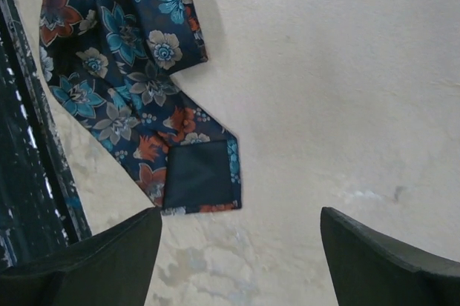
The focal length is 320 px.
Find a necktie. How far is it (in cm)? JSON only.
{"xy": [122, 33], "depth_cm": 21.8}
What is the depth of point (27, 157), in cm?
27.6
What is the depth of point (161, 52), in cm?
20.5
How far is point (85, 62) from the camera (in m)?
0.24
